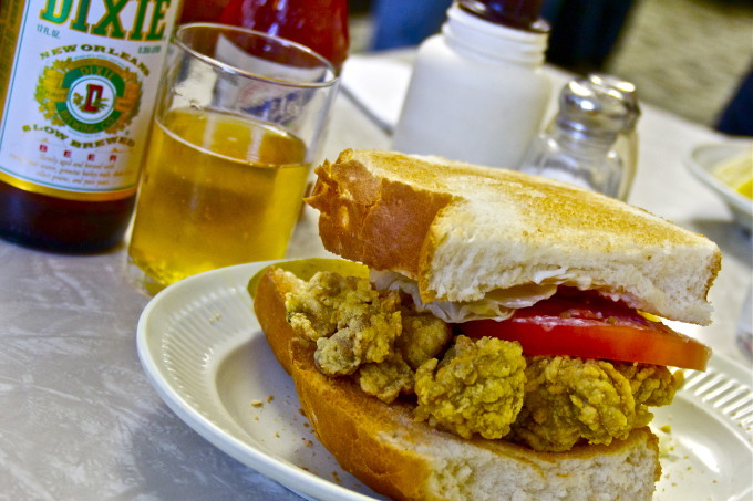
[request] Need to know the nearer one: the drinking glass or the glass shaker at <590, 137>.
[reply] the drinking glass
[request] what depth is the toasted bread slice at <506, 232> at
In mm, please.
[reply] about 420mm
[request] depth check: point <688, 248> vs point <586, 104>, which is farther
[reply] point <586, 104>
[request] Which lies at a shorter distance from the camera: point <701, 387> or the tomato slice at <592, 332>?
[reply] the tomato slice at <592, 332>
